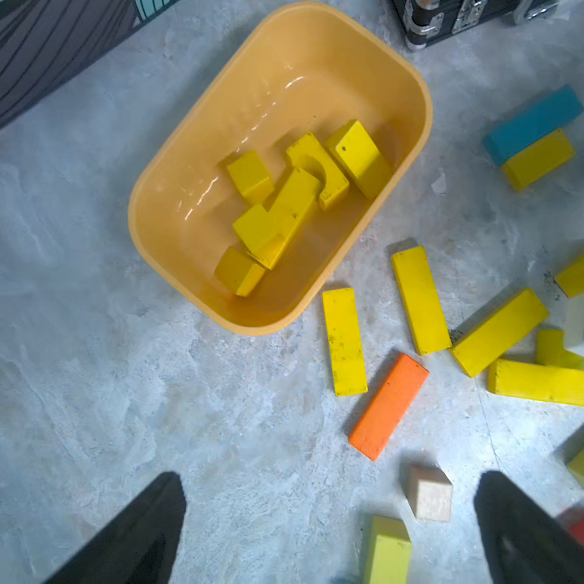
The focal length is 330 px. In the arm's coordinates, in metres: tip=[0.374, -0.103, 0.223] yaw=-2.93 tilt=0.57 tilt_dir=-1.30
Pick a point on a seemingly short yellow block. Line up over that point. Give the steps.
Seemingly short yellow block: at (349, 374)
Where the gripper would land: (338, 379)
Gap right in the image ≈ 0.010 m
Gap up in the image ≈ 0.004 m
Image right, in the arm's axes = (cos(yaw), sin(yaw)) = (cos(-2.93), sin(-2.93)) = (-0.978, -0.210)
Image up, in the arm's axes = (-sin(yaw), cos(yaw)) = (0.210, -0.978)
Move = gap right · image right + gap up · image up = 0.010 · (-0.978, -0.210) + 0.004 · (0.210, -0.978) = (-0.009, -0.006) m
Goal = tip + move = (0.374, -0.103) + (-0.009, -0.006) = (0.365, -0.109) m
Distance to move = √((-0.009)² + (-0.006)²) = 0.011 m
Lined up before moving (within 0.02 m)? 0.011 < 0.02, so yes
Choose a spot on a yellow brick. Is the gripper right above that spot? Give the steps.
Yellow brick: at (485, 343)
Where the gripper would land: (338, 379)
Gap right in the image ≈ 0.132 m
Gap up in the image ≈ 0.029 m
Image right, in the arm's axes = (cos(yaw), sin(yaw)) = (cos(-2.93), sin(-2.93)) = (-0.978, -0.210)
Image up, in the arm's axes = (-sin(yaw), cos(yaw)) = (0.210, -0.978)
Move = gap right · image right + gap up · image up = 0.132 · (-0.978, -0.210) + 0.029 · (0.210, -0.978) = (-0.123, -0.056) m
Goal = tip + move = (0.374, -0.103) + (-0.123, -0.056) = (0.251, -0.159) m
Distance to move = √((-0.123)² + (-0.056)²) = 0.135 m
Lined up (within 0.02 m)? 0.135 ≥ 0.02, so no
